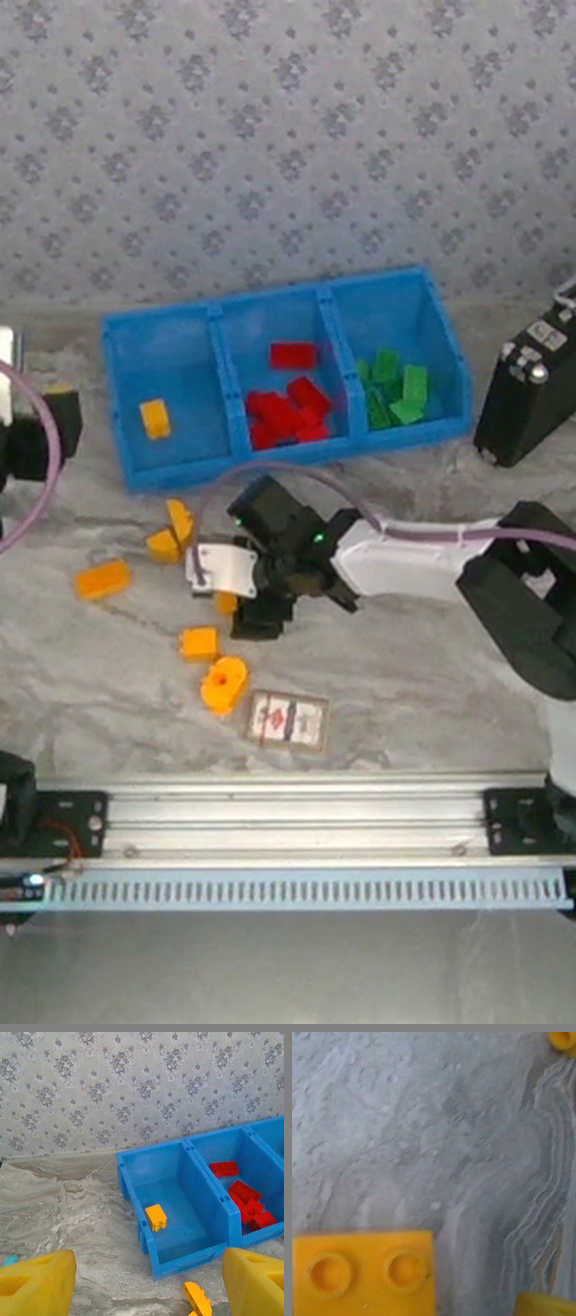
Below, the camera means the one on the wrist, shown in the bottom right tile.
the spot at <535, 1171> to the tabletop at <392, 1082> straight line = 0.050 m
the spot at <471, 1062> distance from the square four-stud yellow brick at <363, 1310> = 0.075 m
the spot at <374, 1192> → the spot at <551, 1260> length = 0.056 m
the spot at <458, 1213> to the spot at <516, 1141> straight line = 0.028 m
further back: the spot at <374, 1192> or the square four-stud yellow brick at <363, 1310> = the spot at <374, 1192>
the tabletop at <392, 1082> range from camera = 0.106 m
